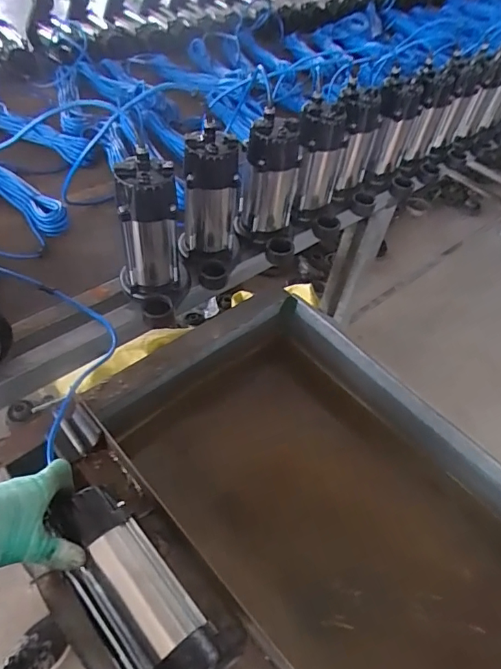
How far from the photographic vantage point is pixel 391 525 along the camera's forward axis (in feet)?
2.616

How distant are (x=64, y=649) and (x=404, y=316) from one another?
58.21 inches

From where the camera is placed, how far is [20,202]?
2.970 ft

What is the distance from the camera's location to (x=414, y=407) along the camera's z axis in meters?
0.773

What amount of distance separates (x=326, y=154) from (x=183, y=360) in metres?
0.474

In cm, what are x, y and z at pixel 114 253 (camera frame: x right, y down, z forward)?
(-27.6, -16.3, 94.6)

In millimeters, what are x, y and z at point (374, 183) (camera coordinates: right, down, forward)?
(286, -349, 1078)

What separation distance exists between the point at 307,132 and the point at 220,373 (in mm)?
469

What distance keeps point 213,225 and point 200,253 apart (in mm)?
65

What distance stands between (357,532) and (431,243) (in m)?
1.440

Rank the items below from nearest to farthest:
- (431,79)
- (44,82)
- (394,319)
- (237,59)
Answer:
(431,79)
(44,82)
(237,59)
(394,319)

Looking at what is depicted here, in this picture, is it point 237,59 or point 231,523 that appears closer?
point 231,523

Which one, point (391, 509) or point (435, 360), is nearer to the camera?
point (391, 509)

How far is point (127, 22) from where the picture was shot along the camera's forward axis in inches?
55.02

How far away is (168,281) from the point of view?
2.663 feet

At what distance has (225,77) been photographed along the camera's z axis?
1.285 metres

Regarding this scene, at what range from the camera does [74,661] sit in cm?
110.4

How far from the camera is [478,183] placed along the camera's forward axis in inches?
91.95

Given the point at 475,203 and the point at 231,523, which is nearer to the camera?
the point at 231,523

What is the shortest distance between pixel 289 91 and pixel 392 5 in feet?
3.021

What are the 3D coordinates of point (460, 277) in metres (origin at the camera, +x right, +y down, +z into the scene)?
(0.850, -0.229, 1.894)

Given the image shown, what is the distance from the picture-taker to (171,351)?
29.31 inches

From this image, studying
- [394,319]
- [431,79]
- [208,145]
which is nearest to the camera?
[208,145]
